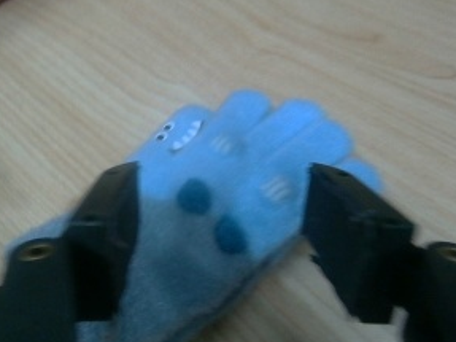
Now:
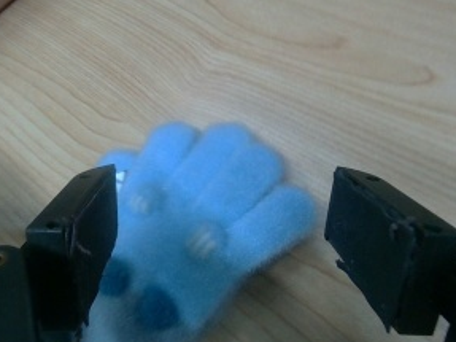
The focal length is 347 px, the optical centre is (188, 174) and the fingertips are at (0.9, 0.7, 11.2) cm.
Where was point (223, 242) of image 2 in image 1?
[295, 192]
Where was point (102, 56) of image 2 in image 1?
[155, 25]
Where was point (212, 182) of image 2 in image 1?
[288, 143]
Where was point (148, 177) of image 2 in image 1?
[229, 128]
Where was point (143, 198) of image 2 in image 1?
[227, 141]
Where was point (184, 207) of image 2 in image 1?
[261, 159]
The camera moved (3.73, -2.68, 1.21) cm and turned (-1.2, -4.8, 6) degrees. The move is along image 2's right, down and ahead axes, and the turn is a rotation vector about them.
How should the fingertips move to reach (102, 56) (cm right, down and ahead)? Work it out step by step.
Match in image 1: (155, 25)
Lens distortion: small
Without the rotation = (155, 25) rotated by (1.2, 4.8, -6) degrees = (168, 20)
Parallax in x = 168 − 102 = 66 px
Pixels from centre = 168 − 188 = -20 px
Depth = (focal length × move right − pixels from centre × move ahead) / parallax = (347 × 3.73 − (-20) × 1.21) / 66 = (1294.31 − (-24.2)) / 66 = 1318.51 / 66 = 20.0 cm
Right of the camera = (x − centre x) × depth / focal length = (102 − 188) × 20.0 / 347 = -5.0 cm
Down from the camera = (y − centre y) × depth / focal length = (56 − 174) × 20.0 / 347 = -6.8 cm
Offset = (right, down, depth) − fingertips = (-5.0, -6.8, 20.0) − (0.9, 0.7, 11.2) = (-5.9, -7.5, 8.8) cm
Between the fingers? no
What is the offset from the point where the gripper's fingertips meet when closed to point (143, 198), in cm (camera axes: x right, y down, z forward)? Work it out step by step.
Match in image 1: (227, 141)
Lens distortion: small
Without the rotation = (227, 141) rotated by (1.2, 4.8, -6) degrees = (253, 128)
Parallax in x = 253 − 143 = 110 px
Pixels from centre = 253 − 188 = 65 px
Depth = (focal length × move right − pixels from centre × move ahead) / parallax = (347 × 3.73 − 65 × 1.21) / 110 = (1294.31 − 78.65) / 110 = 1215.66 / 110 = 11.1 cm
Right of the camera = (x − centre x) × depth / focal length = (143 − 188) × 11.1 / 347 = -1.4 cm
Down from the camera = (y − centre y) × depth / focal length = (198 − 174) × 11.1 / 347 = 0.8 cm
Offset = (right, down, depth) − fingertips = (-1.4, 0.8, 11.1) − (0.9, 0.7, 11.2) = (-2.3, 0.1, -0.1) cm
Between the fingers? maybe
